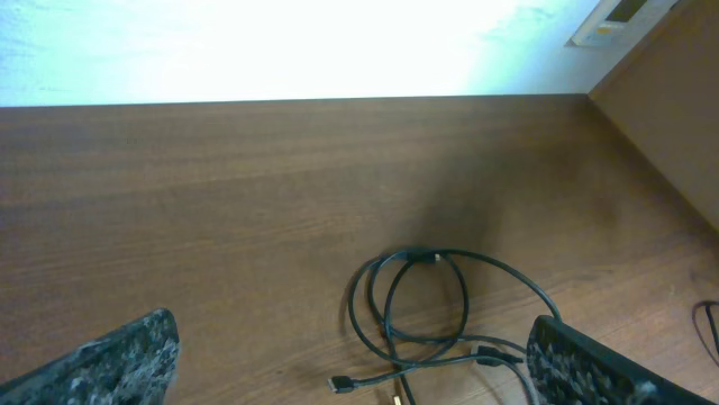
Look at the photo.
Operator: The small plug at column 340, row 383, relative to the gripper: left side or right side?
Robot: left
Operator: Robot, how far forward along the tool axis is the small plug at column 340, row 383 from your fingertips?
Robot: around 18.0 centimeters
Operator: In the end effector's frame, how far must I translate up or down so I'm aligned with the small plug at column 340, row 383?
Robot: 25.4 centimeters down
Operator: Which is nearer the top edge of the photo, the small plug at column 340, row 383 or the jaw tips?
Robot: the jaw tips
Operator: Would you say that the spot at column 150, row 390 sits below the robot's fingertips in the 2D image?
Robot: yes
